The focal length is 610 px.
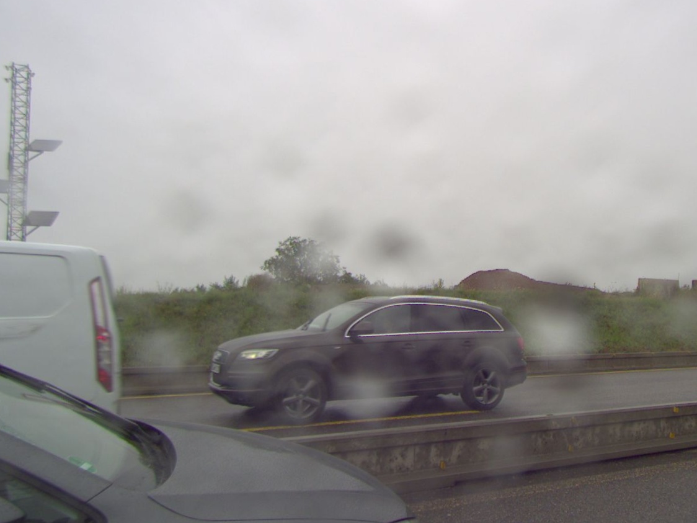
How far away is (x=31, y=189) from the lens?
4881 mm

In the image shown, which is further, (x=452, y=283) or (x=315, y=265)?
(x=315, y=265)

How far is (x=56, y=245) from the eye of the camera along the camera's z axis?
4.96 meters

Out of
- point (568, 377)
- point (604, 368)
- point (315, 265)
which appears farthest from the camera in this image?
point (315, 265)

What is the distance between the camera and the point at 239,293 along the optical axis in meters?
5.46

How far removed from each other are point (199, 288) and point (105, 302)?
28.3 inches

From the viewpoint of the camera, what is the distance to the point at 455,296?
24915mm

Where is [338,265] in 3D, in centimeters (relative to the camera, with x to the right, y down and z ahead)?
(-104, 48, 7349)

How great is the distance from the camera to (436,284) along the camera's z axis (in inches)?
1017

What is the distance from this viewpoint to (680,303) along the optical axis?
2953 cm

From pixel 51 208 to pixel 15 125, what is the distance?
601 mm

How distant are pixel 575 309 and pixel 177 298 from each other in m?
24.4

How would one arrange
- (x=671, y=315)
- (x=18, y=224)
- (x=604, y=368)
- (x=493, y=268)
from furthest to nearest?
1. (x=493, y=268)
2. (x=671, y=315)
3. (x=604, y=368)
4. (x=18, y=224)

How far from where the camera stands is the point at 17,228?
4809mm

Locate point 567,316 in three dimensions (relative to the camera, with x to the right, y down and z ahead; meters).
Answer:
(9.55, 2.30, 25.65)

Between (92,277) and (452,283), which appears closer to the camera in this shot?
(92,277)

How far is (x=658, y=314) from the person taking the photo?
1086 inches

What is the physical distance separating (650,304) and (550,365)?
72.6 feet

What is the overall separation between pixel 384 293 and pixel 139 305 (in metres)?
19.1

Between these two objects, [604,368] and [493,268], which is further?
[493,268]

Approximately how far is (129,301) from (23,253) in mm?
793

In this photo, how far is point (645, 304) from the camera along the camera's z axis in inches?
1121

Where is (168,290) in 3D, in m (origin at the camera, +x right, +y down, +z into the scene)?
(-1.46, 0.23, 5.22)
